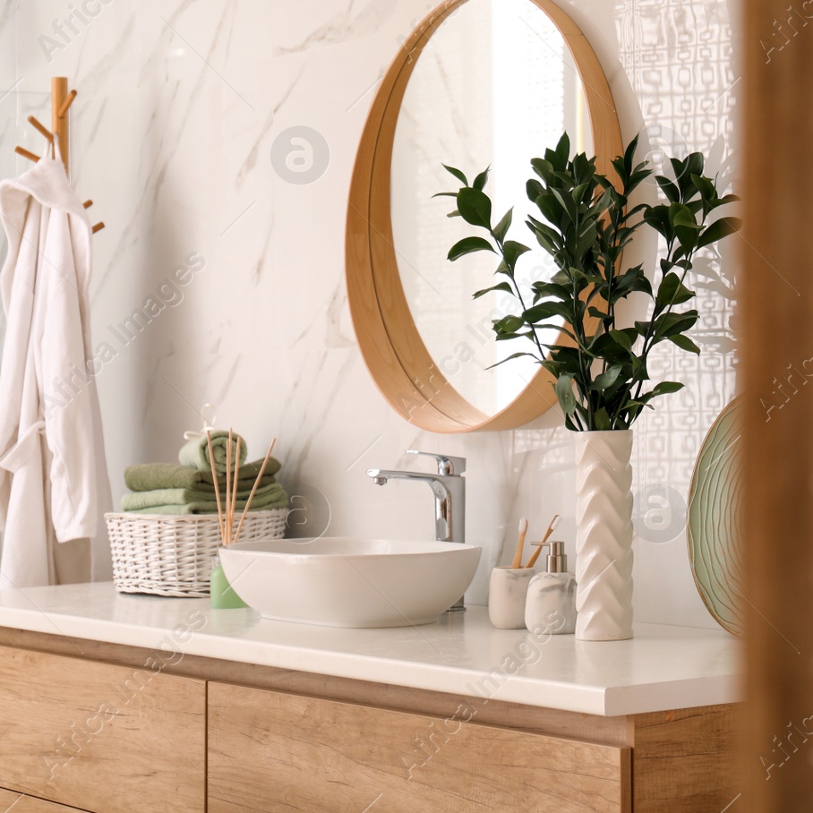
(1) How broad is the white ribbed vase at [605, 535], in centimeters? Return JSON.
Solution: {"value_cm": 8.0}
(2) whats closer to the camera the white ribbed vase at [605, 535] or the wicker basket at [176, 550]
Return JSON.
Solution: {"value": "white ribbed vase"}
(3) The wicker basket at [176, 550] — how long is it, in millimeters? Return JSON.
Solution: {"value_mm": 310}
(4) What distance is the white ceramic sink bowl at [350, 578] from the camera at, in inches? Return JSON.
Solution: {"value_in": 114.3}
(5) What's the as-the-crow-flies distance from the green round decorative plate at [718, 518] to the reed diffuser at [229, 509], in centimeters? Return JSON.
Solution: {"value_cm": 92.3}
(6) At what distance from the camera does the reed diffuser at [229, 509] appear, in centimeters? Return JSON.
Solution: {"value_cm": 334.1}
